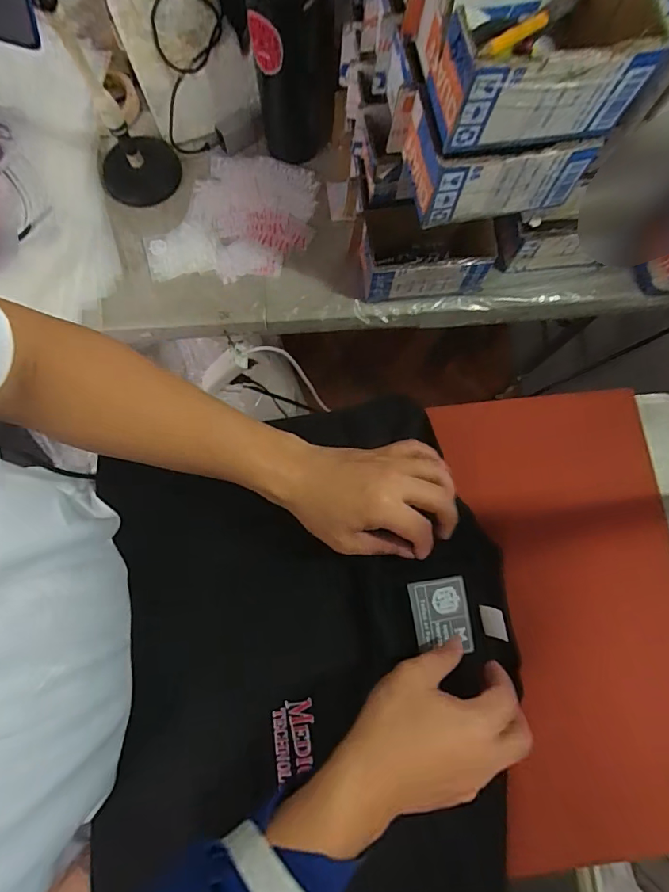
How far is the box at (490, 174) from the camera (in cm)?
42.5
